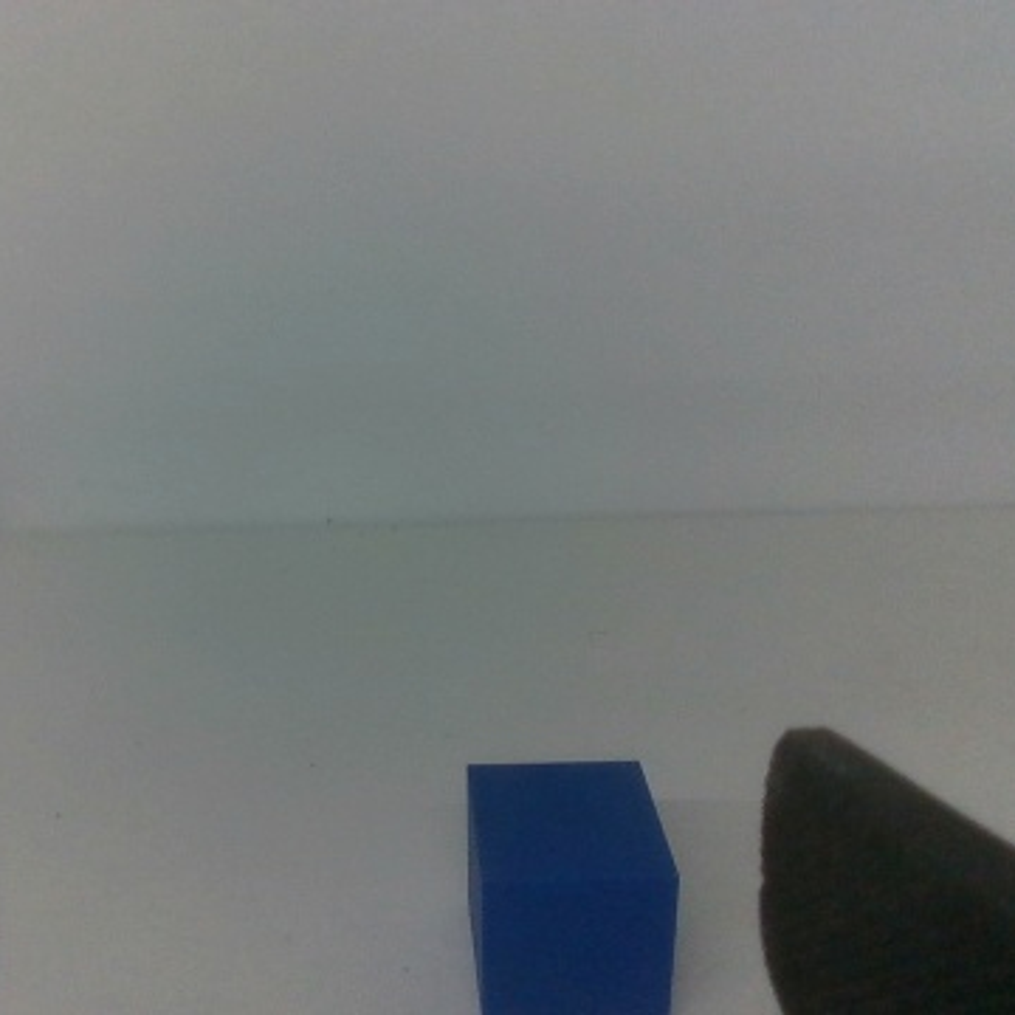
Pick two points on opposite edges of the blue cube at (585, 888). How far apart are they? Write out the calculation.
Real span: about 5.1 cm
Endpoints: (469, 888), (678, 888)
Span in pixels = 678 - 469 = 209 px
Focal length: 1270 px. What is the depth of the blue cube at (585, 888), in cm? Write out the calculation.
Distance from the camera = focal length * real span / span in pixels = 1270 * 5.1 / 209 = 31.0 cm
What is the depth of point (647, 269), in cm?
58.8
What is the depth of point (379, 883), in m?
0.402
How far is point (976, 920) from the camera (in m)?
0.083
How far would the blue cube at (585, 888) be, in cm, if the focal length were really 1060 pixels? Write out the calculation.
Distance from the camera = focal length * real span / span in pixels = 1060 * 5.1 / 209 = 25.9 cm
